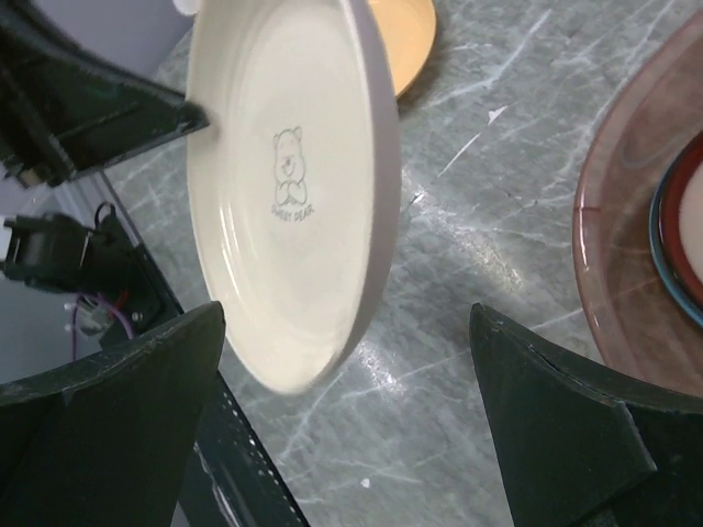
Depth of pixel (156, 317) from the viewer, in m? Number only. 0.557
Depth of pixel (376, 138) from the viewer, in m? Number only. 0.127
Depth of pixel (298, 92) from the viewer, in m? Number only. 0.192
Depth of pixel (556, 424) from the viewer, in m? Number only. 0.085
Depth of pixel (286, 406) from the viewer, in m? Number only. 0.457
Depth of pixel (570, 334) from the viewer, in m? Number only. 0.366
